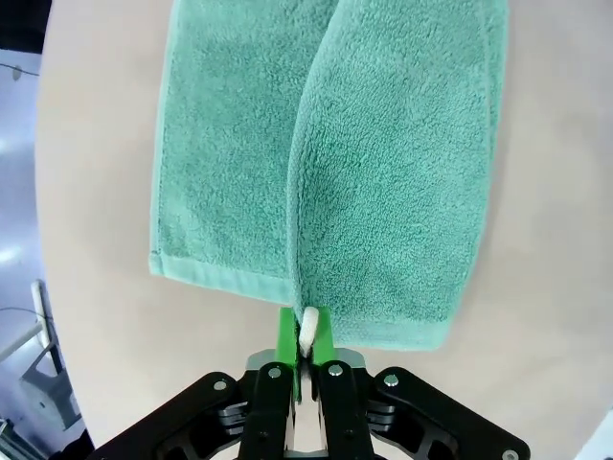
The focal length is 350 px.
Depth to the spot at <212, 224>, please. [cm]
22.6 cm
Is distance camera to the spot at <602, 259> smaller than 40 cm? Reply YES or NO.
YES
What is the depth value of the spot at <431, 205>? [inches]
7.9 in
